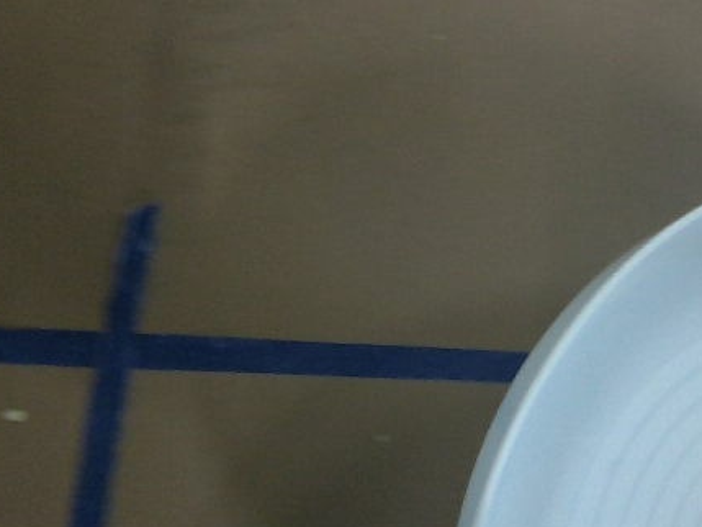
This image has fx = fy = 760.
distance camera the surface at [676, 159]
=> The depth is 0.232 m.
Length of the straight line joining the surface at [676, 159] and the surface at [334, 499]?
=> approx 0.146 m
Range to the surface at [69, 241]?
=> That's 0.204 m.
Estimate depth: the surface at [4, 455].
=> About 0.203 m from the camera.
